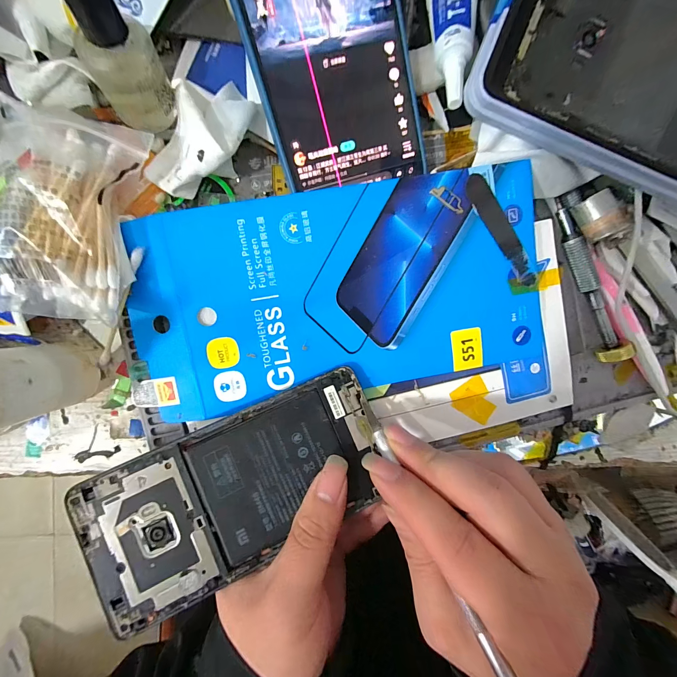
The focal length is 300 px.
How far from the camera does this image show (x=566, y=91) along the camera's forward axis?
156 mm

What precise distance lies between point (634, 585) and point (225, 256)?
3.456 ft

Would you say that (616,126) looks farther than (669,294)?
No

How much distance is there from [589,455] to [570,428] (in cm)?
2.8

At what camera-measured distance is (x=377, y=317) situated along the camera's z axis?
0.583 ft

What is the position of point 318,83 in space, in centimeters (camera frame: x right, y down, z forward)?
(-1.0, -13.1, 15.6)

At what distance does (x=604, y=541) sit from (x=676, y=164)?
0.906 meters

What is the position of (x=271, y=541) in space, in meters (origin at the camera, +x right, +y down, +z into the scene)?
(-0.035, 0.105, 0.156)

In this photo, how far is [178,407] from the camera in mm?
172

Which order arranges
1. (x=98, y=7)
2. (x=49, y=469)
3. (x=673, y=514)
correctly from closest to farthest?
(x=98, y=7)
(x=49, y=469)
(x=673, y=514)

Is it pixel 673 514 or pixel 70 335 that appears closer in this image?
pixel 70 335

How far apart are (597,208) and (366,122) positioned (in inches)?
5.44

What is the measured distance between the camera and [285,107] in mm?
155

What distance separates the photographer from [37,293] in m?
0.144

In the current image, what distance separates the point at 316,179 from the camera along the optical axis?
16.8 cm

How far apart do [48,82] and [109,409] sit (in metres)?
0.173

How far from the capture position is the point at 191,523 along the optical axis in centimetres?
15.2

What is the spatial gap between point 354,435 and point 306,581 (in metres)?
0.069

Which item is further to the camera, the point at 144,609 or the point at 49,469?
the point at 49,469

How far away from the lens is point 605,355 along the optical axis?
0.195 meters

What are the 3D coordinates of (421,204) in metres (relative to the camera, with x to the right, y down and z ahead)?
(0.046, -0.075, 0.169)

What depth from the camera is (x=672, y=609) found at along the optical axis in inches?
24.36

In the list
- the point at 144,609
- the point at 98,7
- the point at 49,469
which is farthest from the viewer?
the point at 49,469
